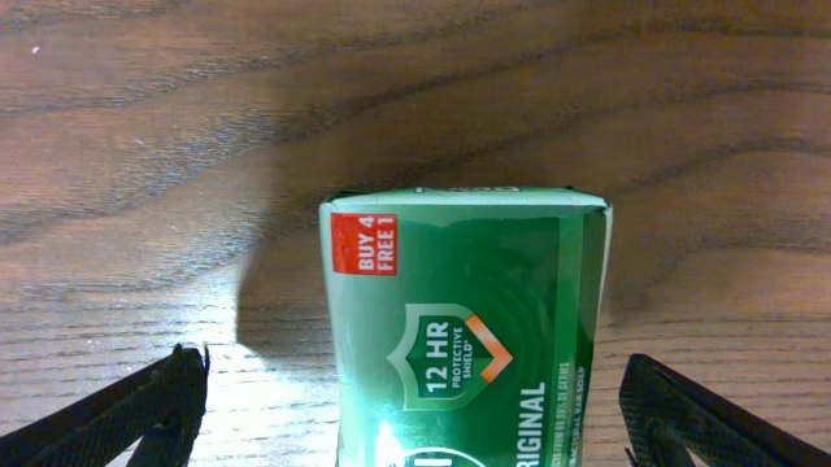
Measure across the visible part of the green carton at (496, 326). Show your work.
Actual size ≈ 4.9 cm
Edges: (333, 326), (595, 326)
Size in the image = 595 − 333 = 262 px
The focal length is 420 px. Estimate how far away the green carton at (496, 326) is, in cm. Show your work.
Depth = focal length × actual size / size in the image = 420 × 4.9 / 262 = 7.9 cm
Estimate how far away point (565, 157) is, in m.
0.100
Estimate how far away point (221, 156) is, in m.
0.099
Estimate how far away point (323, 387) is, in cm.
11.1
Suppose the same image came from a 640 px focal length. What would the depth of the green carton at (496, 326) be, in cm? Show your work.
Depth = focal length × actual size / size in the image = 640 × 4.9 / 262 = 12.0 cm
